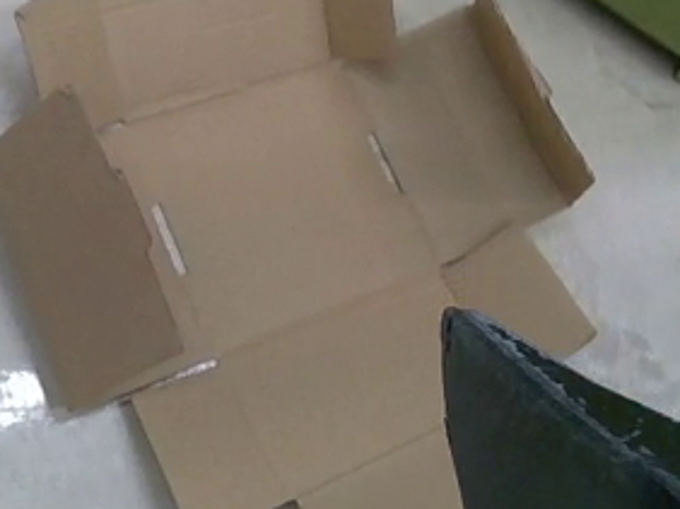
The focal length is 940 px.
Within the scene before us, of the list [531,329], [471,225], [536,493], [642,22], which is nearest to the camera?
[536,493]

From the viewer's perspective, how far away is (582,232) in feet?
1.472

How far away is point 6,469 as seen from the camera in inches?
12.51

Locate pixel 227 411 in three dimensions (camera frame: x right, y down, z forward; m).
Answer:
(-0.043, 0.058, 0.356)

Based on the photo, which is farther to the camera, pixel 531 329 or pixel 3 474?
pixel 531 329

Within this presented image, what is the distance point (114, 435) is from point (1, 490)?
43 mm

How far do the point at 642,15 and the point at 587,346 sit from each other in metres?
0.162

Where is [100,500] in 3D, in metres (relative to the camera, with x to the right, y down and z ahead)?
(-0.084, 0.086, 0.328)

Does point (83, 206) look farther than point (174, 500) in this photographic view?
No

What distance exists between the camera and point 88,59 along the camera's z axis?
13.87 inches

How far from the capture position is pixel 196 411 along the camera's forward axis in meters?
0.351

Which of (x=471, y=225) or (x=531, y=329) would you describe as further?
(x=471, y=225)

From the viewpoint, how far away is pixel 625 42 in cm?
49.6

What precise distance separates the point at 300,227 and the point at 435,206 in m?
0.065

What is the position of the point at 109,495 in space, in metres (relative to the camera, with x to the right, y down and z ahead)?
(-0.081, 0.084, 0.330)

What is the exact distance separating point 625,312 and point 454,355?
1.055 feet

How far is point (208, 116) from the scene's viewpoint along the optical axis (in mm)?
386

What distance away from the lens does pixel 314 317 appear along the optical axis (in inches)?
15.03

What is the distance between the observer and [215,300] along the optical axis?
366 mm

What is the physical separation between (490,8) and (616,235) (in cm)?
12.9

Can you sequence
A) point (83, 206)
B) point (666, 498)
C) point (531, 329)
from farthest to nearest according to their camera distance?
1. point (531, 329)
2. point (83, 206)
3. point (666, 498)

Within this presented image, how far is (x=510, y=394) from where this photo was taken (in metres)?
0.117

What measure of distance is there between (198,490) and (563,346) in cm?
15.4
